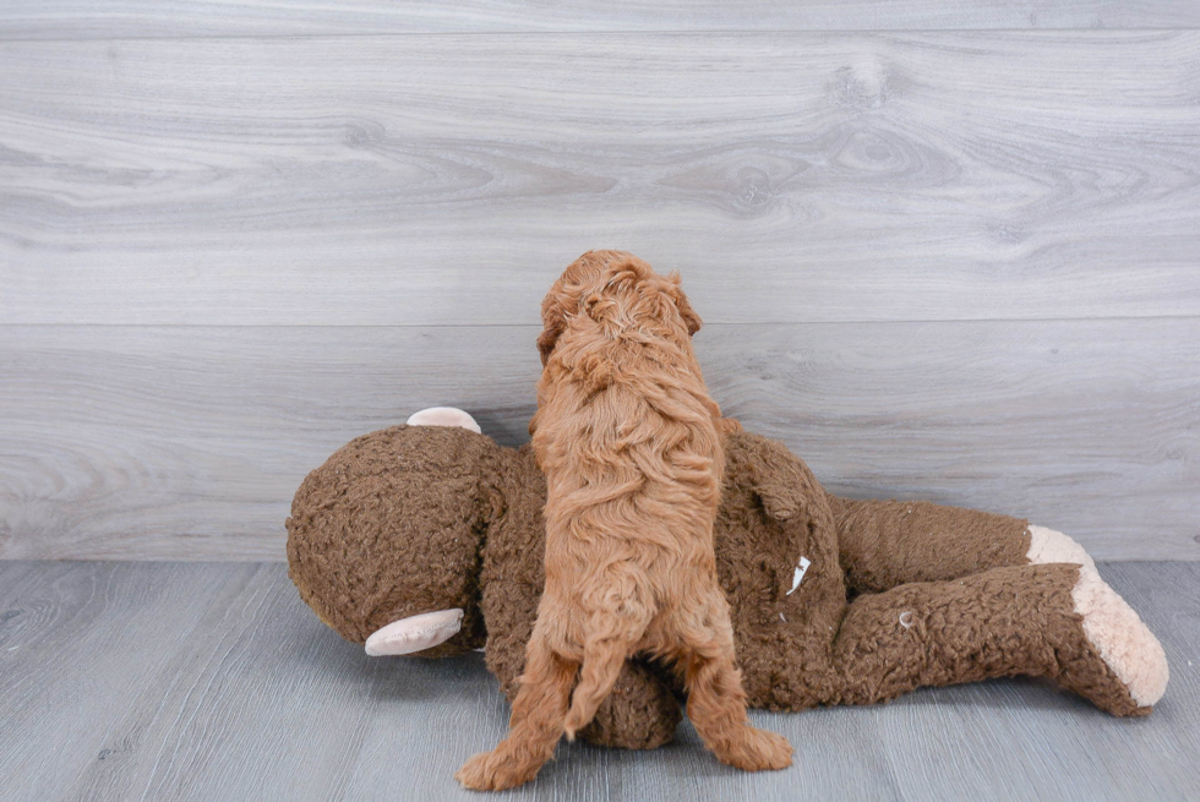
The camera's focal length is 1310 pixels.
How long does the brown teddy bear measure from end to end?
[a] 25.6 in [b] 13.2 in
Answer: a
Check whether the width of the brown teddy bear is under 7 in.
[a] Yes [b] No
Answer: b
